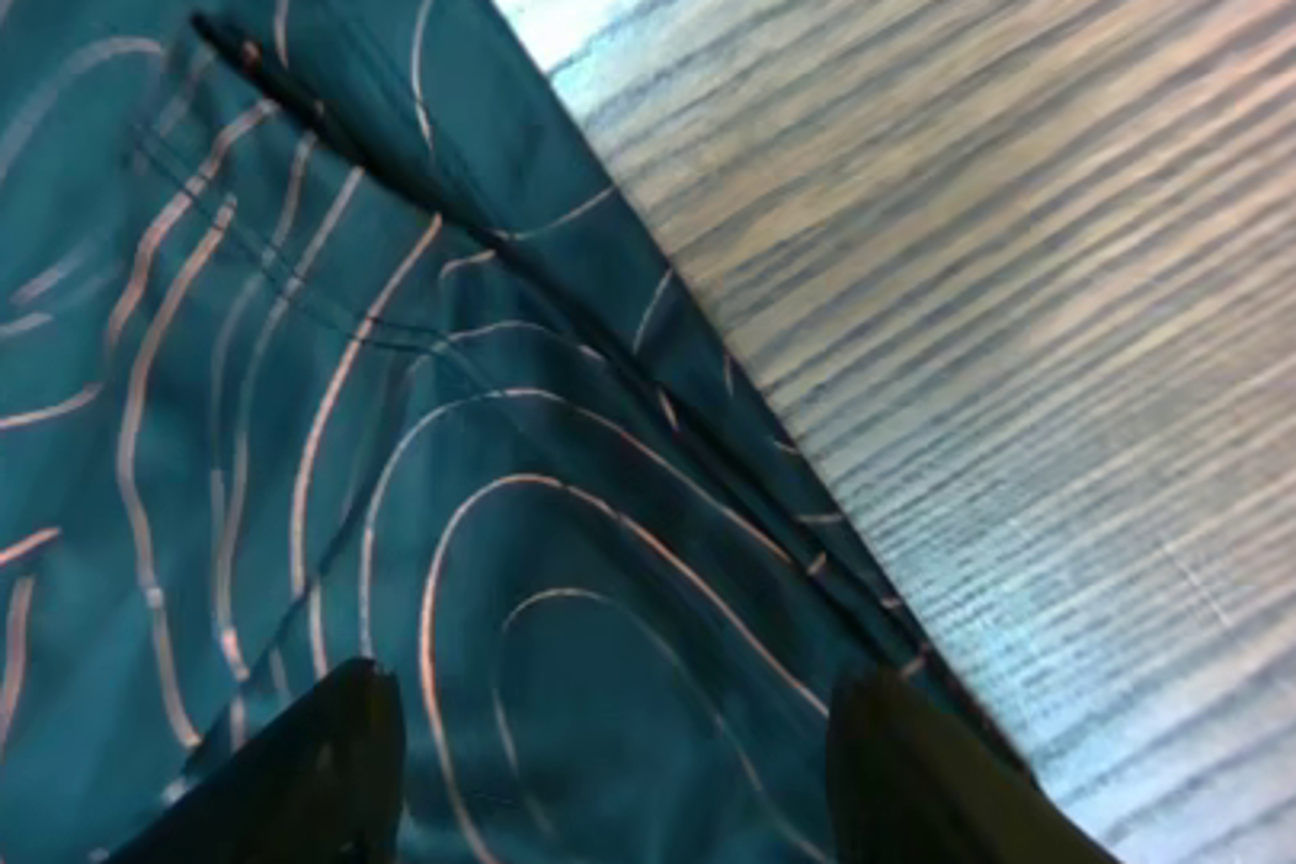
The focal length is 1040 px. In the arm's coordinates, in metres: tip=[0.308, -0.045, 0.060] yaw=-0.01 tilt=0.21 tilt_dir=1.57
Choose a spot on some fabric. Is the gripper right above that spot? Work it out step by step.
Fabric: at (155, 388)
Spot straight below the gripper: (613, 471)
Gap right in the picture ≈ -0.071 m
Gap up in the picture ≈ 0.012 m
Picture right, in the arm's axes = (cos(yaw), sin(yaw)) = (cos(-0.01), sin(-0.01)) = (1.000, -0.010)
Picture up, in the arm's axes = (-sin(yaw), cos(yaw)) = (0.010, 1.000)
Move = gap right × picture right + gap up × picture up = -0.071 × (1.000, -0.010) + 0.012 × (0.010, 1.000) = (-0.071, 0.013) m
Target = tip + move = (0.308, -0.045) + (-0.071, 0.013) = (0.237, -0.032) m
Length of the move = √((-0.071)² + 0.013²) = 0.072 m
Lined up (within 0.02 m)? 0.072 ≥ 0.02, so no
